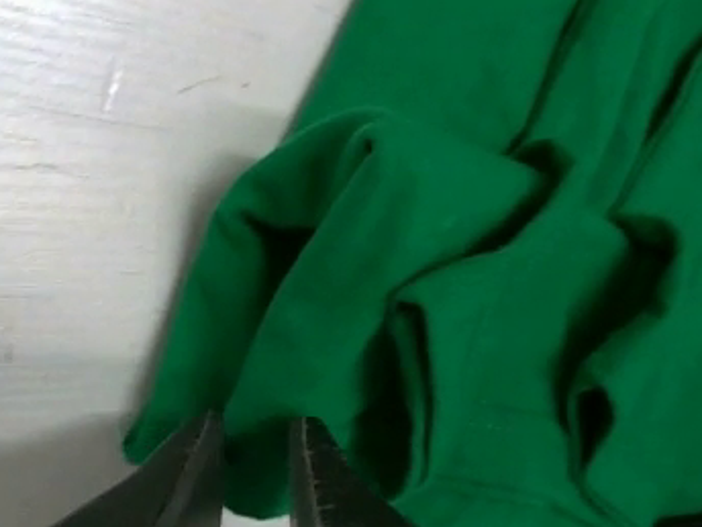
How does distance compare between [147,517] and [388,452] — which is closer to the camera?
[147,517]

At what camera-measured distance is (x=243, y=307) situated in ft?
0.553

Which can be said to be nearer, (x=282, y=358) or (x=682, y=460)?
(x=282, y=358)

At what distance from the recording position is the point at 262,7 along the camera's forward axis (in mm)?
173

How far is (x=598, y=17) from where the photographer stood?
218 mm

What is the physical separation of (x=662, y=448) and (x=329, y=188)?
15.5 cm

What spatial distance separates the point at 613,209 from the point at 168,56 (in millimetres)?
137

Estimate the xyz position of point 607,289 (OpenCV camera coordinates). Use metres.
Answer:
(0.071, 0.008, 0.229)

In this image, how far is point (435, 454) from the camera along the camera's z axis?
0.600 ft

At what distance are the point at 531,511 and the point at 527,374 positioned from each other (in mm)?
41

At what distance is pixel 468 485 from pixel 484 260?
0.064m

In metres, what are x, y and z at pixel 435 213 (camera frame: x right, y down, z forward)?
(0.017, -0.010, 0.172)

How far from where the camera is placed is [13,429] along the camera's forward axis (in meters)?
0.150

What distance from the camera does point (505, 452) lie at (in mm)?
216

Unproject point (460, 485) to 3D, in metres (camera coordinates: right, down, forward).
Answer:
(0.028, 0.058, 0.208)

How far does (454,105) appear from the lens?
202 millimetres

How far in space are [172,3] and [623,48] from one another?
12.3 centimetres

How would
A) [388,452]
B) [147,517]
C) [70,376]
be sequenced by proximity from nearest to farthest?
[147,517] → [70,376] → [388,452]

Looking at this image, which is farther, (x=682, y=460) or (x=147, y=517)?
(x=682, y=460)

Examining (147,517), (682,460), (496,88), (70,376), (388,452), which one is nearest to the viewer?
(147,517)

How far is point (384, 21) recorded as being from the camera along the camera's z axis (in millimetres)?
191

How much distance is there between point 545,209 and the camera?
203mm

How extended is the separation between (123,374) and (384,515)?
0.087 m
